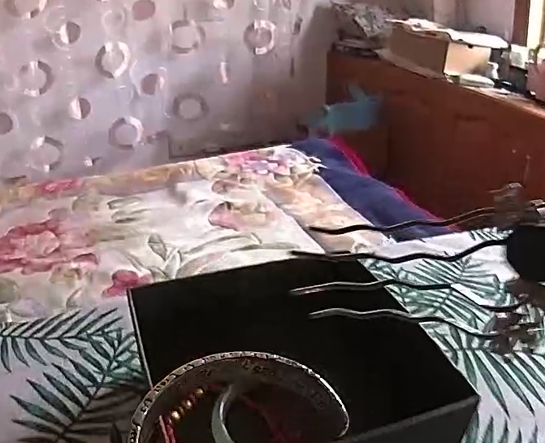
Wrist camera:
(1) Locate the black box and estimate the distance from the camera (feet).
Solution: (418, 393), 0.7 feet
(2) Tell me the distance between the camera and the surface at (37, 54).
Solution: About 5.6 feet.
